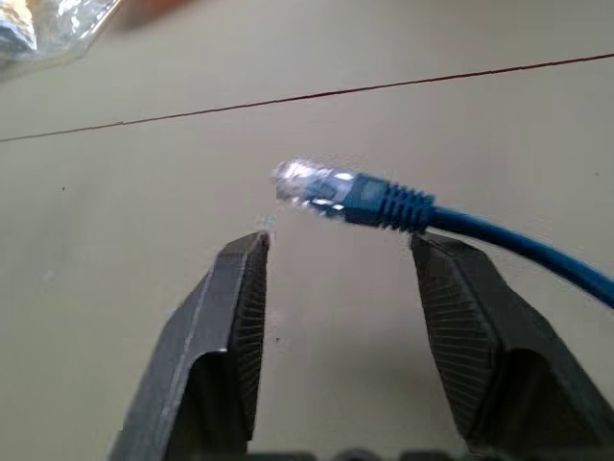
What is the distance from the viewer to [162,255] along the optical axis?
0.173 metres

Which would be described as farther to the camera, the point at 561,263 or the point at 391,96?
the point at 391,96

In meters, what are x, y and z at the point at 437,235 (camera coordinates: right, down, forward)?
(0.033, 0.001, 0.093)

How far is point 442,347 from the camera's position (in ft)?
0.261

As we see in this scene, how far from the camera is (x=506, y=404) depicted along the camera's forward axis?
0.062m

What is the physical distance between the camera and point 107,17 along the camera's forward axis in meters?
0.345

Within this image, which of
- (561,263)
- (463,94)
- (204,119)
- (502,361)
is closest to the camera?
(502,361)

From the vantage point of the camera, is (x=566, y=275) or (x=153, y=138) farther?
(x=153, y=138)

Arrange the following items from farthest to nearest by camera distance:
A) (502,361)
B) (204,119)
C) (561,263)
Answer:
1. (204,119)
2. (561,263)
3. (502,361)

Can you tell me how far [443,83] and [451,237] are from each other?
0.341ft

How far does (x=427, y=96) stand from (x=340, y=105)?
0.134ft

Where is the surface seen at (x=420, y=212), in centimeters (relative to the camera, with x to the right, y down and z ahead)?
(2.7, -0.4, 8.7)

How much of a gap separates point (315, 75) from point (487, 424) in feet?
0.593

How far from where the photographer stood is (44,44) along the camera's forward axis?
34.8cm

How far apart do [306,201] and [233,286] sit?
31 mm

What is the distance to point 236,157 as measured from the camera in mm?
191

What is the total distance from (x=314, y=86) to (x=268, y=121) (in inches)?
1.19

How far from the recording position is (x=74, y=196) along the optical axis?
229 millimetres

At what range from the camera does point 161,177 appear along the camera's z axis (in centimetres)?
20.6

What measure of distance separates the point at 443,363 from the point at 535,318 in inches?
0.89

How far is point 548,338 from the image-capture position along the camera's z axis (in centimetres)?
6.0

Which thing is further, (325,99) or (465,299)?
(325,99)

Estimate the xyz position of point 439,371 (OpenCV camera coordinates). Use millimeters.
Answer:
(30, 31, 82)
